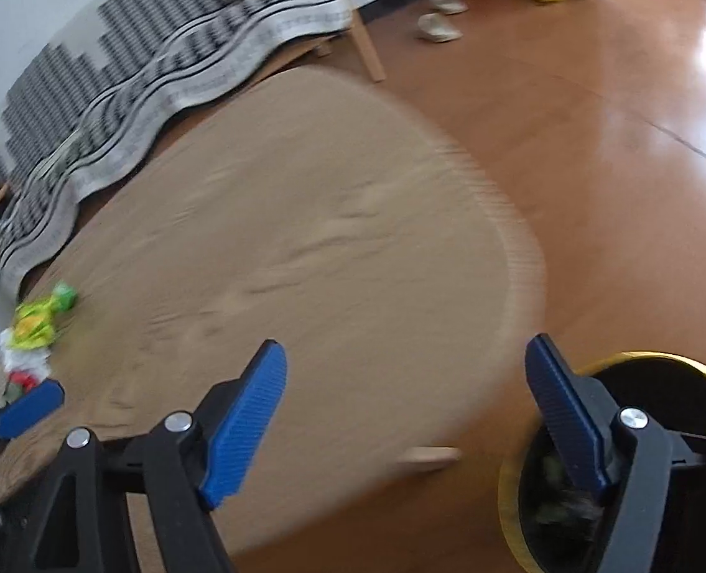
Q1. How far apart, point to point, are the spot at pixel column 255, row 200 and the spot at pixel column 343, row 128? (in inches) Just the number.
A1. 3.9

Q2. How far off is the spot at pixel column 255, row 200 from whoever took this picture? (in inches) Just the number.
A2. 12.3

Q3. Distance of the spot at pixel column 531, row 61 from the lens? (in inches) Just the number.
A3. 38.3

